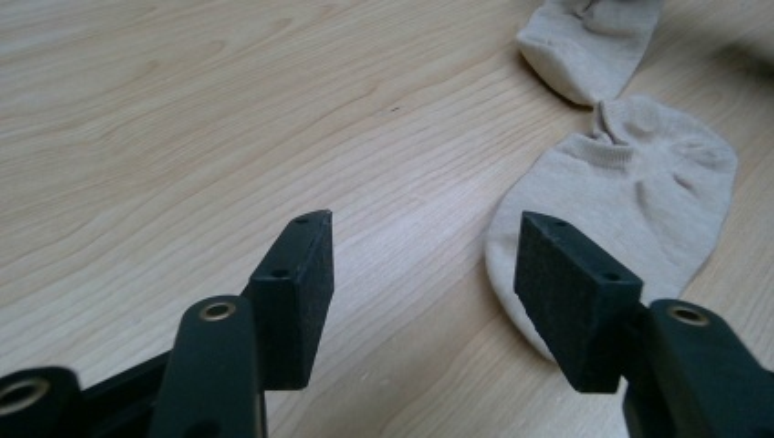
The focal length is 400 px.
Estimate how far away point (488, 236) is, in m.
0.174
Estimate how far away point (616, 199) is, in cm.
19.7
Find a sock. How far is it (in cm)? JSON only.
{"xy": [636, 179], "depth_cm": 20.7}
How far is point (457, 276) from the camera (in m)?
0.166
